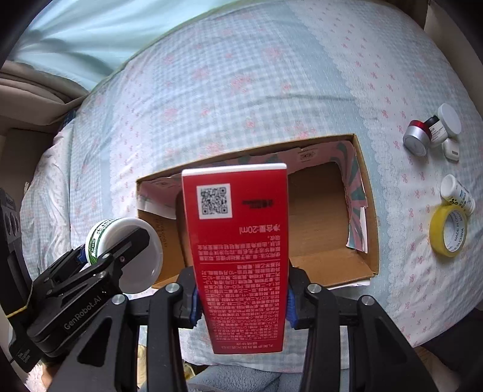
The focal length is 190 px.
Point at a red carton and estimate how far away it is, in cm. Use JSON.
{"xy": [235, 207], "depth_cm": 6.8}
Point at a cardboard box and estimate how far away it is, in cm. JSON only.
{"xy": [317, 204], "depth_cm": 26.9}
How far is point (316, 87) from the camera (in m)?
0.263
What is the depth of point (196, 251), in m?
0.071
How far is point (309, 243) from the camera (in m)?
0.272
